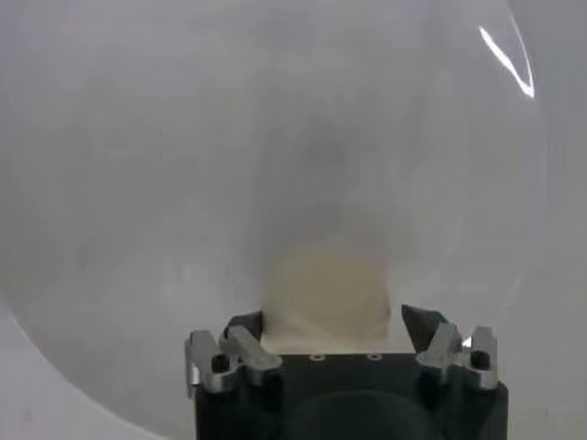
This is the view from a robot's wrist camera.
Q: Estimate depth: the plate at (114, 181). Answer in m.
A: The depth is 0.210 metres.
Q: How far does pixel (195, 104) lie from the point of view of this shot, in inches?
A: I'd say 8.4 inches.
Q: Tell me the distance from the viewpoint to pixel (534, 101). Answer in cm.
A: I'd estimate 24.5 centimetres.
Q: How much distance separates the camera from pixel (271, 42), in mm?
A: It's 218 millimetres away.
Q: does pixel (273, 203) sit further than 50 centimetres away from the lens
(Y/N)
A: N
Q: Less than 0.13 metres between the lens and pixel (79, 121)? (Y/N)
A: N
